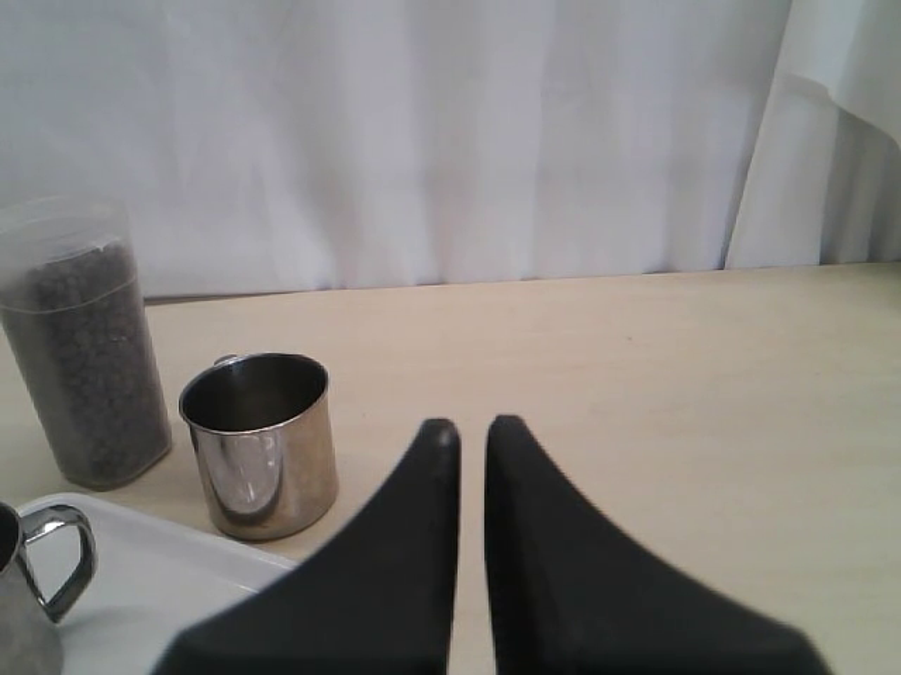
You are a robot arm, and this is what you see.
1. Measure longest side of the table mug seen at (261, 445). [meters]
0.111 metres
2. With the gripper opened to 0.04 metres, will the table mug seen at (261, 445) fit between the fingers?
No
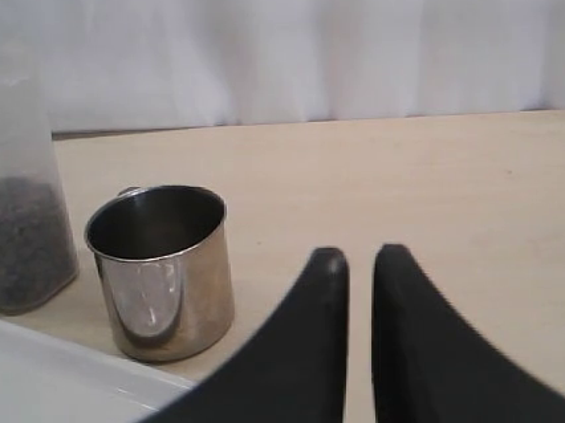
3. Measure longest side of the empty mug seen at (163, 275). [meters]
0.110 metres
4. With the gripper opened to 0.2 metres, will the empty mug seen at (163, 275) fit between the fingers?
Yes
